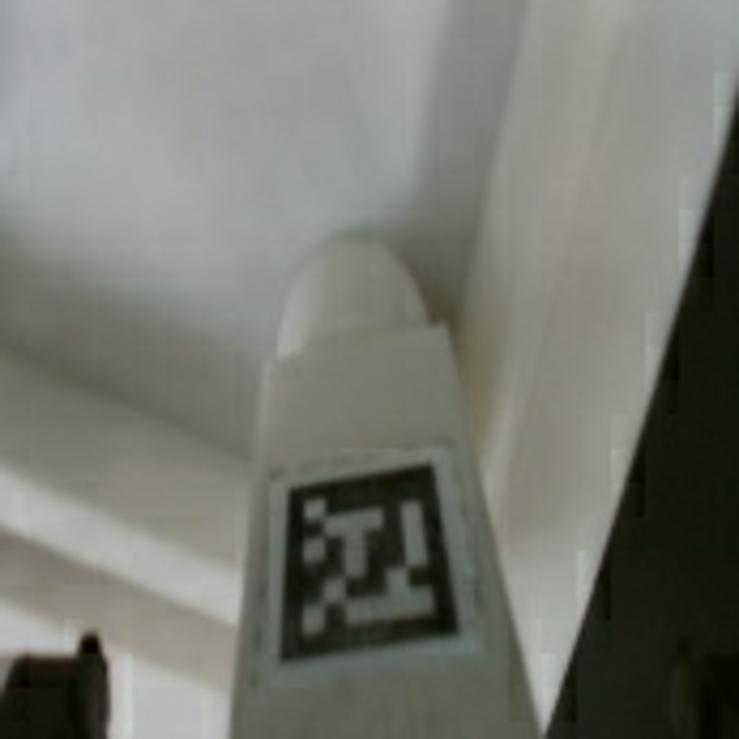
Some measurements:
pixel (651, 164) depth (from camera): 4.3 inches
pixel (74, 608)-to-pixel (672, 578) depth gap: 1.7 inches
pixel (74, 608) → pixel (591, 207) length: 3.8 inches
